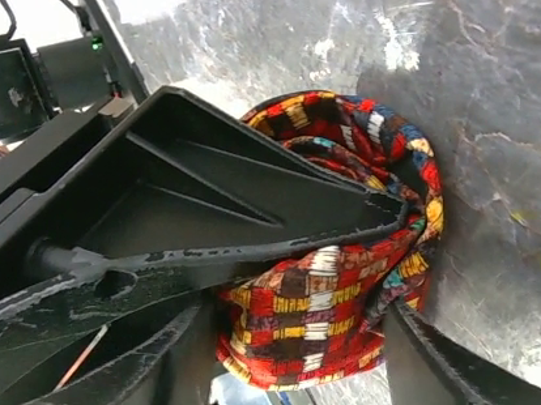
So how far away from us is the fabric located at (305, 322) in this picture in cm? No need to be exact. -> 14 cm
